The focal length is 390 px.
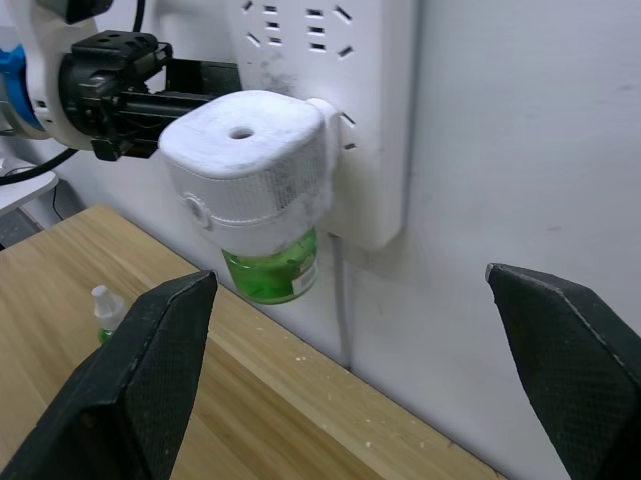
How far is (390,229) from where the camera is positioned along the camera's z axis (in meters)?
0.206

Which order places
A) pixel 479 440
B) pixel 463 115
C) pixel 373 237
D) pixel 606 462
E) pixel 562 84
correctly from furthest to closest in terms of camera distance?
1. pixel 479 440
2. pixel 373 237
3. pixel 463 115
4. pixel 562 84
5. pixel 606 462

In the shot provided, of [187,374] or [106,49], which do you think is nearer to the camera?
[187,374]

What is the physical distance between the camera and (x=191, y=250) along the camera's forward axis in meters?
0.488

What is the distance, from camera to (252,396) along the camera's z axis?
13.46 inches

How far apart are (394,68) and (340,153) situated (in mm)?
48

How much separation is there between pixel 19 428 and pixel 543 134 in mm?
442

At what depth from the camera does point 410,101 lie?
18.2 centimetres

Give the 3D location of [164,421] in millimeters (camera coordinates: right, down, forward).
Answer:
(-27, 31, 68)

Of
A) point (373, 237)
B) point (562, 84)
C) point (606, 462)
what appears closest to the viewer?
point (606, 462)

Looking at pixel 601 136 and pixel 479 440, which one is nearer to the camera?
pixel 601 136

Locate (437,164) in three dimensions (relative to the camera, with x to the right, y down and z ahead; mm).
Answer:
(56, -37, 190)

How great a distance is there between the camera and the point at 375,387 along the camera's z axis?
359 millimetres

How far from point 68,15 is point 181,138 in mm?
111

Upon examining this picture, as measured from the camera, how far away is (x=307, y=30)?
0.163 meters

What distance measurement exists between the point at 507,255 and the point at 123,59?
21.6 cm

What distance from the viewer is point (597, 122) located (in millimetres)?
139

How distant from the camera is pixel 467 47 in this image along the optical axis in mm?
154

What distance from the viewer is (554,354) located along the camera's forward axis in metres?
0.075

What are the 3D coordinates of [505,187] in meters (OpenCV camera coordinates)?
(0.082, -0.024, 0.174)

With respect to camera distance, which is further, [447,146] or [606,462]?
[447,146]

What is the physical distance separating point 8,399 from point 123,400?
0.416m

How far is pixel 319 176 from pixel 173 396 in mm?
107
